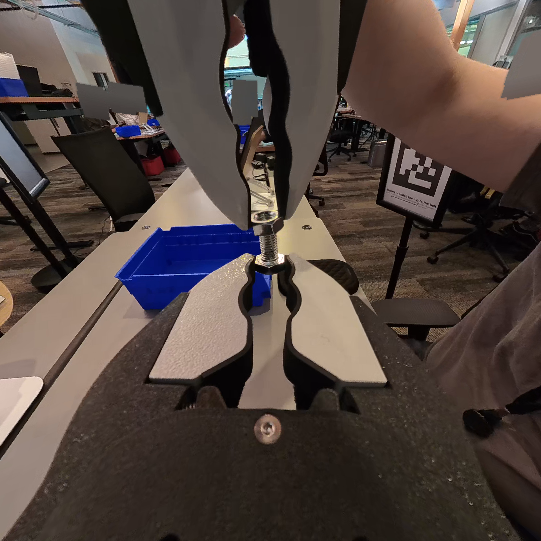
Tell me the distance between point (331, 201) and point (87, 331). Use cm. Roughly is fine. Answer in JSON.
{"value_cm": 283}
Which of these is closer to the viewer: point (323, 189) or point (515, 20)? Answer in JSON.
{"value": "point (323, 189)"}
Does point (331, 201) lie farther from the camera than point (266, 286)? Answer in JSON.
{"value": true}
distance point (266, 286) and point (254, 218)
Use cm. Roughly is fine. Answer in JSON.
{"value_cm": 34}
